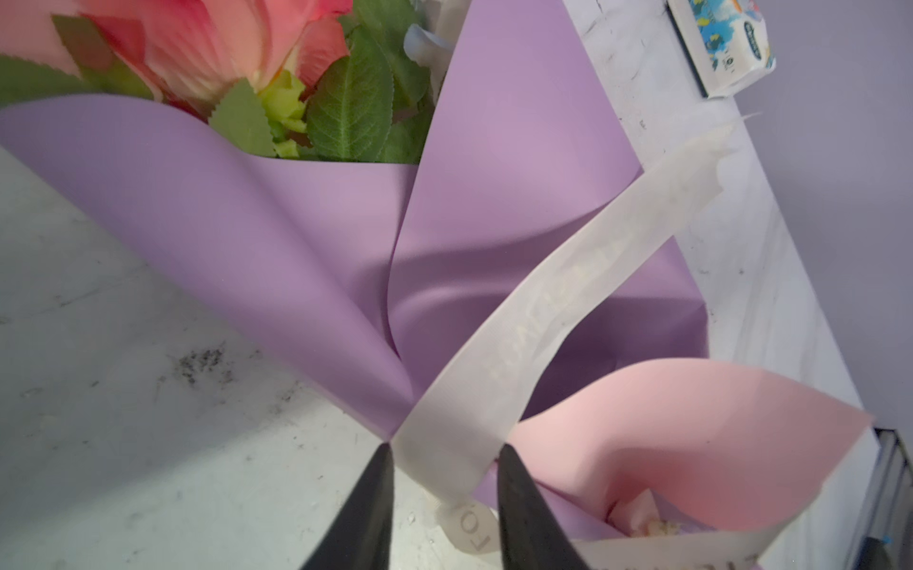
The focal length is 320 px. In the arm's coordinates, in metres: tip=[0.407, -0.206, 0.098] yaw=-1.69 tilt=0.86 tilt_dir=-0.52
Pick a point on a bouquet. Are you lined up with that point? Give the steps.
Bouquet: at (467, 281)
Going straight down, the gripper lands at: (437, 462)
Error right in the image ~ 0.026 m
Error up in the image ~ 0.064 m
Image right, in the arm's axes = (cos(yaw), sin(yaw)) = (cos(-1.69), sin(-1.69)) = (-0.119, -0.993)
Image up, in the arm's axes = (-sin(yaw), cos(yaw)) = (0.993, -0.119)
Move = error right * image right + error up * image up = 0.026 * (-0.119, -0.993) + 0.064 * (0.993, -0.119) = (0.060, -0.033) m
New position = tip + move = (0.407, -0.206) + (0.060, -0.033) = (0.467, -0.239) m
Distance to move = sqrt(0.060**2 + (-0.033)**2) = 0.068 m
Lined up (within 0.02 m)? 0.068 >= 0.02, so no
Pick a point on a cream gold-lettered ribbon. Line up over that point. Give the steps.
Cream gold-lettered ribbon: at (645, 210)
Going straight down, the gripper lands at: (437, 462)
Error right in the image ~ 0.076 m
Error up in the image ~ 0.083 m
Image right, in the arm's axes = (cos(yaw), sin(yaw)) = (cos(-1.69), sin(-1.69)) = (-0.119, -0.993)
Image up, in the arm's axes = (-sin(yaw), cos(yaw)) = (0.993, -0.119)
Move = error right * image right + error up * image up = 0.076 * (-0.119, -0.993) + 0.083 * (0.993, -0.119) = (0.073, -0.085) m
New position = tip + move = (0.407, -0.206) + (0.073, -0.085) = (0.480, -0.291) m
Distance to move = sqrt(0.073**2 + (-0.085)**2) = 0.112 m
Lined up before the move (within 0.02 m)? 0.112 >= 0.02, so no
